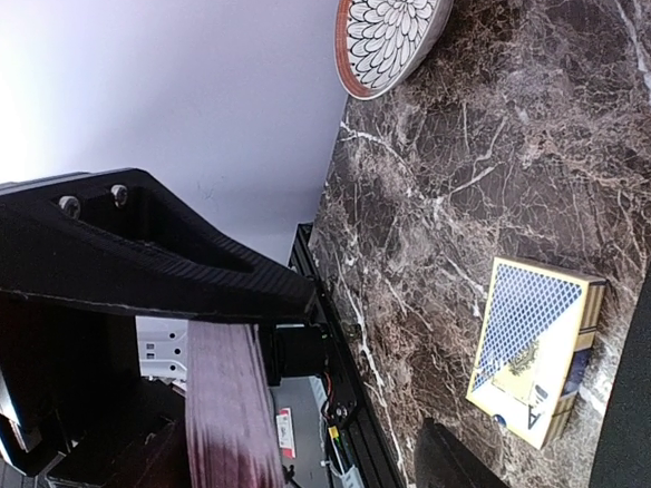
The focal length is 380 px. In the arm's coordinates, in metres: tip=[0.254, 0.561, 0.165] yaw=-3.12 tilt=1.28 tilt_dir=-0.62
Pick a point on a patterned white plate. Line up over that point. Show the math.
Patterned white plate: pixel (389, 22)
Where the gripper would land: (595, 371)
Offset right in the picture ≈ -0.141 m
Offset up in the picture ≈ 0.310 m
Picture right, in the arm's axes = (cos(yaw), sin(yaw)) = (cos(-3.12), sin(-3.12)) = (-1.000, -0.022)
Picture up, in the arm's axes = (-sin(yaw), cos(yaw)) = (0.022, -1.000)
Move = offset right × picture right + offset up × picture up = -0.141 × (-1.000, -0.022) + 0.310 × (0.022, -1.000) = (0.148, -0.307) m
New position = tip + move = (0.254, 0.561) + (0.148, -0.307) = (0.402, 0.254) m
Length of the move = √(0.148² + (-0.307)²) = 0.341 m
Lined up to begin with (within 0.02 m)? 0.341 ≥ 0.02, so no
